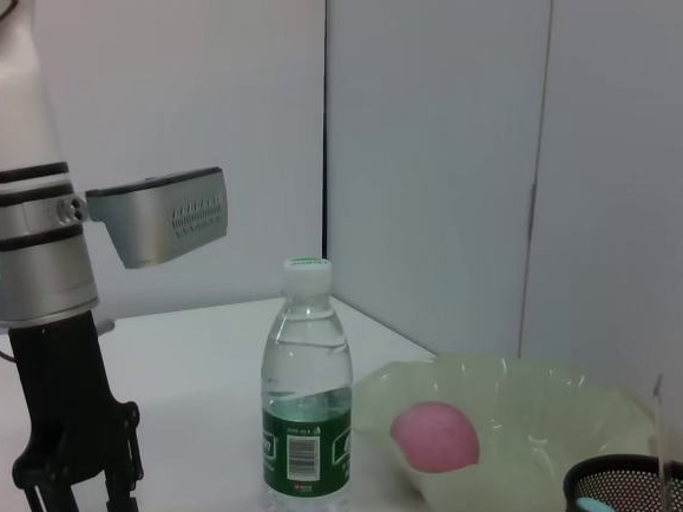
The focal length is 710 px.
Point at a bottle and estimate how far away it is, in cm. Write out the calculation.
Location: (307, 371)
Endpoints: (262, 395), (350, 395)
Size in pixels = 350 - 262 = 88 px
Actual size ≈ 5.7 cm
Distance from the camera = focal length * actual size / size in pixels = 710 * 5.7 / 88 = 46.0 cm
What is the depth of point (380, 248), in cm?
87.5
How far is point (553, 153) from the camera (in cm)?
59.0
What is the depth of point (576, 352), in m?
0.60
